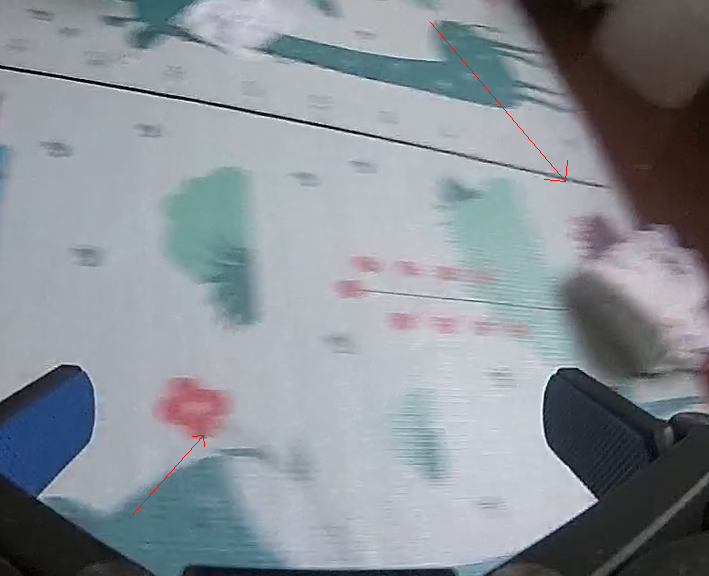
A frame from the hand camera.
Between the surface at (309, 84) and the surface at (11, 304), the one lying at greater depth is the surface at (309, 84).
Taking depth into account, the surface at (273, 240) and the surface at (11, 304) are 27.7cm apart.
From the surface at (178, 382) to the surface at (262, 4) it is 64.5cm.
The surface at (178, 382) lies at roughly 58.7cm from the camera.
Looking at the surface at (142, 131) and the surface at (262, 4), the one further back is the surface at (262, 4).
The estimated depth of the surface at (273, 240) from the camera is 72.4cm.
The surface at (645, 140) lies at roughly 126.6cm from the camera.
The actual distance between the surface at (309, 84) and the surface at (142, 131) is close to 26.7cm.
